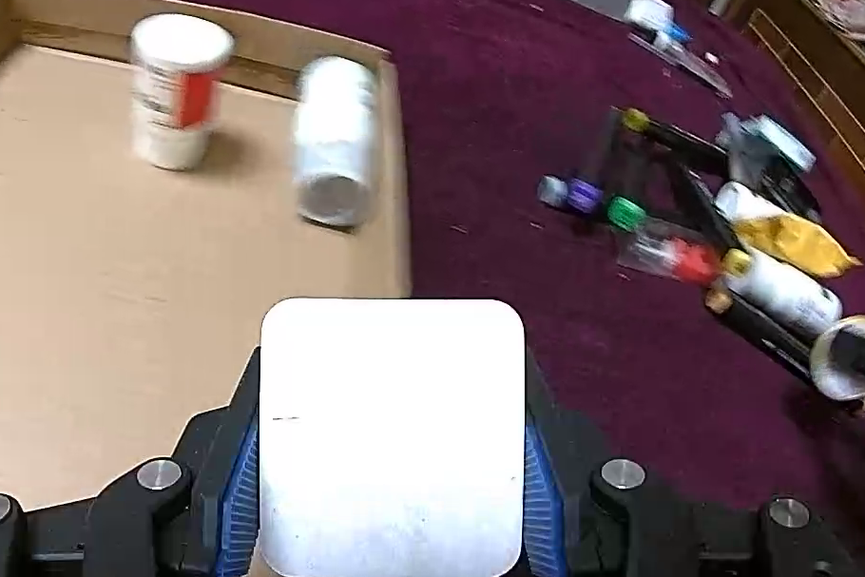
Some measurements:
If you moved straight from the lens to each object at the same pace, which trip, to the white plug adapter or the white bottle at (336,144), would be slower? the white bottle
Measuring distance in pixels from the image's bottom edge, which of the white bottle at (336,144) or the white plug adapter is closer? the white plug adapter
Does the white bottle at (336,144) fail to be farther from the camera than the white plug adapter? no
